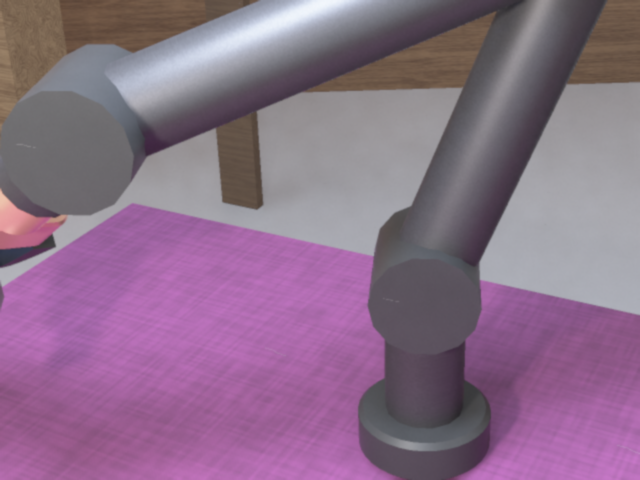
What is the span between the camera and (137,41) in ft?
12.870

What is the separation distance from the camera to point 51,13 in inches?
120.86

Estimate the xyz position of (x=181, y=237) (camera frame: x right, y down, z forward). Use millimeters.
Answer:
(-148, -3, 1140)

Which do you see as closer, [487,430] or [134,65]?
[134,65]

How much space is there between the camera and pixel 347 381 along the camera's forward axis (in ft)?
2.933

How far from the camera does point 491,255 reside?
282.6 cm

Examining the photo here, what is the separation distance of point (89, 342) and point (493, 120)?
0.465 meters

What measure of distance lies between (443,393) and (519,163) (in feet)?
0.603

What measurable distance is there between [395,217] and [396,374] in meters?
0.113

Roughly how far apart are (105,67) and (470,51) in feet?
11.245

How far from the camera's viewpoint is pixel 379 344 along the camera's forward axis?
942 millimetres

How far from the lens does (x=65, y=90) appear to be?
574 millimetres

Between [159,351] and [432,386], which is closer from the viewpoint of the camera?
[432,386]

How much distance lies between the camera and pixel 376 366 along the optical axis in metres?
0.912

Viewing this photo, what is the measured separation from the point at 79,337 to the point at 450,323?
0.397m

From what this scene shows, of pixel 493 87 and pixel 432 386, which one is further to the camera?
pixel 432 386

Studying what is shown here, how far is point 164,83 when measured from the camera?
59.9 cm

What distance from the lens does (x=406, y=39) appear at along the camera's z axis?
0.615 metres

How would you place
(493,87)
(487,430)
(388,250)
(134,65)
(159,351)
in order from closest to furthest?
1. (134,65)
2. (493,87)
3. (388,250)
4. (487,430)
5. (159,351)

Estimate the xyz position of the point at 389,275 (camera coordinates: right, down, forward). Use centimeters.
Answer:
(4.6, 2.4, 70.8)

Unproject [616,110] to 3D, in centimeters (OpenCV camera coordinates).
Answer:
(103.4, -45.1, 372.2)

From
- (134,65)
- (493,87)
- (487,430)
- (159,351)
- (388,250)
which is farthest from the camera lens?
(159,351)

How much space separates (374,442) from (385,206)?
2.349m
